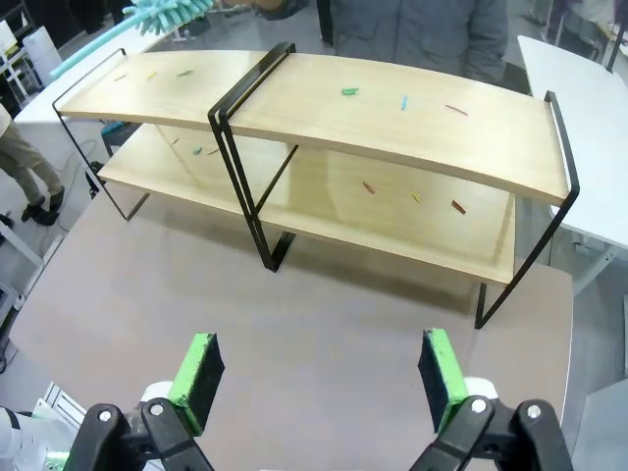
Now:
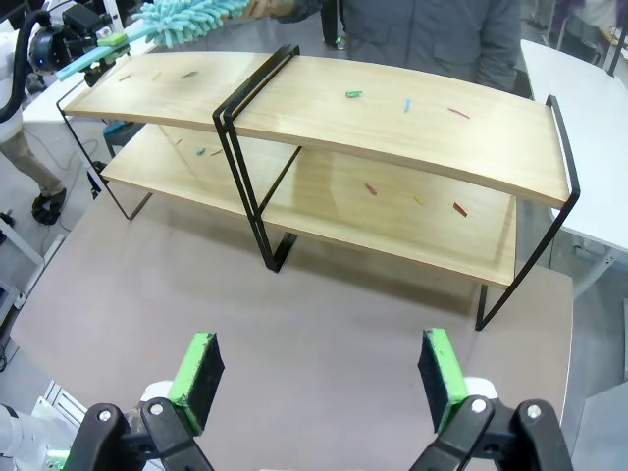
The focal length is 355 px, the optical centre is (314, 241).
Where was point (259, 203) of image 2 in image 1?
[256, 202]
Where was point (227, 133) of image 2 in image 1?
[222, 132]
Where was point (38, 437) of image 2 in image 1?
[38, 439]
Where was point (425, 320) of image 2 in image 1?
[424, 319]
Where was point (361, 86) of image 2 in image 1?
[358, 83]
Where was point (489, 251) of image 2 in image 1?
[488, 249]
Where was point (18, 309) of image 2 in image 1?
[17, 310]
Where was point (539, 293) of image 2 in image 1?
[538, 291]
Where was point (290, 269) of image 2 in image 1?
[289, 268]
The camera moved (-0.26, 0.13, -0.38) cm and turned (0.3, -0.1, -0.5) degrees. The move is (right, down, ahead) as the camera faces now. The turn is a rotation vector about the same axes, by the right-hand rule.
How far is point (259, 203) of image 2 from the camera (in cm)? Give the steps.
Same point in image 1: (256, 202)
Lens distortion: small
With the camera's turn undone = (256, 202) rotated by (-0.3, 0.1, 0.5) degrees = (257, 203)
Shift in x = 257 - 259 = -2 px, too small to triangulate
Depth ≈ 56.9 cm
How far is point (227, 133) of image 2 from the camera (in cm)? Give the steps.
Same point in image 1: (222, 132)
Lens distortion: too large to triangulate
Depth ≈ 42.7 cm
